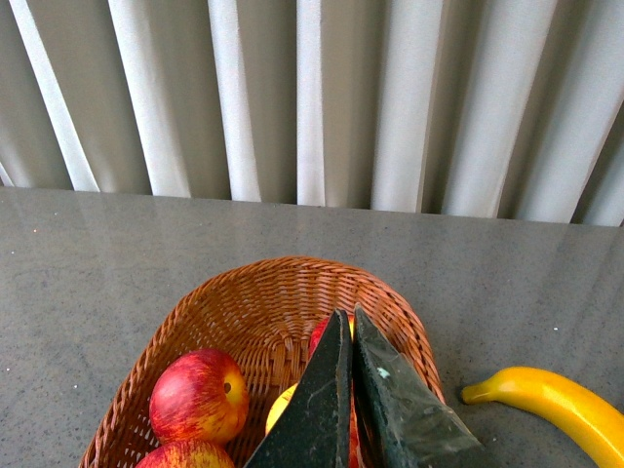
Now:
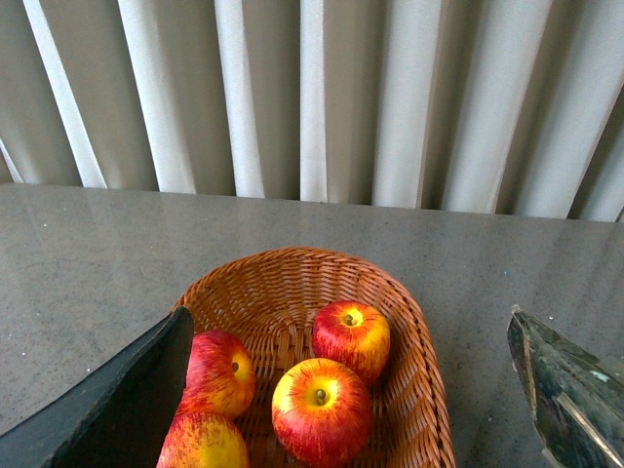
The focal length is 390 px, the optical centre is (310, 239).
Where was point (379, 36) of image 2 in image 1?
[378, 36]
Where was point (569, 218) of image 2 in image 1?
[573, 223]
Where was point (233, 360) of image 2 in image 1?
[225, 380]
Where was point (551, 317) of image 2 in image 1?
[556, 328]
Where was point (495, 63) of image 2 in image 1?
[498, 65]
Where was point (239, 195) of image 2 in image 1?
[234, 199]
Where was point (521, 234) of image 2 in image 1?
[523, 239]
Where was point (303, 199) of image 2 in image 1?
[300, 203]
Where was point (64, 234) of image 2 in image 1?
[55, 240]
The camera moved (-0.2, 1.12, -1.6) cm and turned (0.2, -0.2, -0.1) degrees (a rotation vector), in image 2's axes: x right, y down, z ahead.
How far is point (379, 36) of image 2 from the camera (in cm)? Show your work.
In image 1: (378, 36)
Lens distortion: small
Without the rotation = (378, 36) rotated by (-0.2, 0.2, 0.1) degrees = (380, 38)
Shift in y = 38 - 36 = 2 px, too small to triangulate
Estimated depth ≈ 55.8 cm
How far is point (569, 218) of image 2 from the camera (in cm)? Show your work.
In image 1: (573, 223)
Lens distortion: small
Without the rotation = (573, 223) rotated by (-0.2, 0.2, 0.1) degrees = (575, 225)
Shift in y = 225 - 218 = 7 px, too small to triangulate
Estimated depth ≈ 68.0 cm
